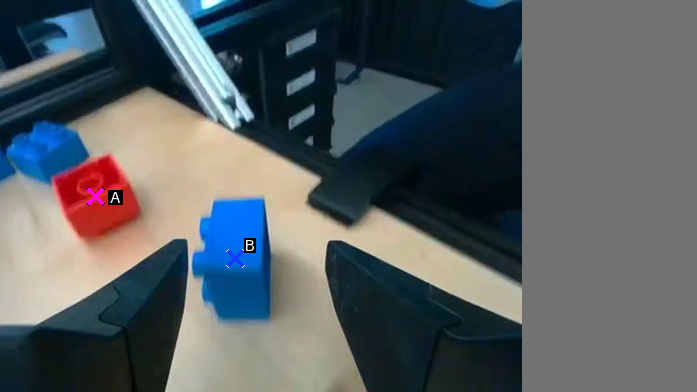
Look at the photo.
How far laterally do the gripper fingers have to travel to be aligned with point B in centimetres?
Left 0.7cm
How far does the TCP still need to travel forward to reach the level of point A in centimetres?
Roughly 5.1cm
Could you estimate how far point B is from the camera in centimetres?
Roughly 11.1cm
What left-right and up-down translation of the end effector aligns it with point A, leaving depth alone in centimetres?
Left 6.9cm, up 0.3cm
